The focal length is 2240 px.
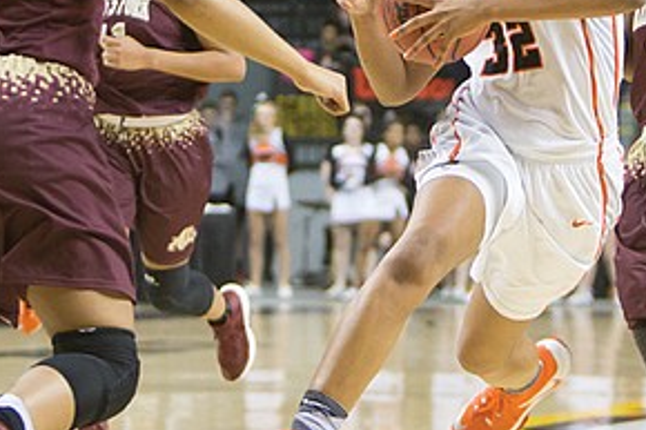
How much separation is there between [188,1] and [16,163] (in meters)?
0.49

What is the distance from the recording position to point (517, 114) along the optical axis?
20.1ft

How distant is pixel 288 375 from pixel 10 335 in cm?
389

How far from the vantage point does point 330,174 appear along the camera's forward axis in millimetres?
21782

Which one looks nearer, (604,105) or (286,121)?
(604,105)

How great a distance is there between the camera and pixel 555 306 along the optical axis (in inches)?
802

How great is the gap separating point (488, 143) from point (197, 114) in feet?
9.03

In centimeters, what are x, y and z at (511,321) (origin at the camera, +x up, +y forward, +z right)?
(-30, 637, 53)

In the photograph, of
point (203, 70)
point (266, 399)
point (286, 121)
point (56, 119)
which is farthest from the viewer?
point (286, 121)

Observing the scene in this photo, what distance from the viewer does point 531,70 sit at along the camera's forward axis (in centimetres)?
612

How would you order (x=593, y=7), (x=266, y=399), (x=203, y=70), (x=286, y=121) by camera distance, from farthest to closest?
(x=286, y=121), (x=266, y=399), (x=203, y=70), (x=593, y=7)

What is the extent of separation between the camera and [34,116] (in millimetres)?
4683

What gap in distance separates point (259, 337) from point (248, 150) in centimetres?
721

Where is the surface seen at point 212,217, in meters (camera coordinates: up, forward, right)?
(-0.02, 19.41, -0.95)

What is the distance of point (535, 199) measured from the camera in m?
6.08

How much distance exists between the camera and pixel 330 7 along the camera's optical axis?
2505cm

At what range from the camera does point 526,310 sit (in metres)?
6.29

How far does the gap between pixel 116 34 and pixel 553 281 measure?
107 inches

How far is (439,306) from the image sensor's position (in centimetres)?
2022

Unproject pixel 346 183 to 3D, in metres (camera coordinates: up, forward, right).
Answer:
(0.29, 21.19, 0.22)

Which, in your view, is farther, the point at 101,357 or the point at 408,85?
the point at 408,85

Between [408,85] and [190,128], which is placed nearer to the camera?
[408,85]

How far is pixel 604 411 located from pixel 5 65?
589cm
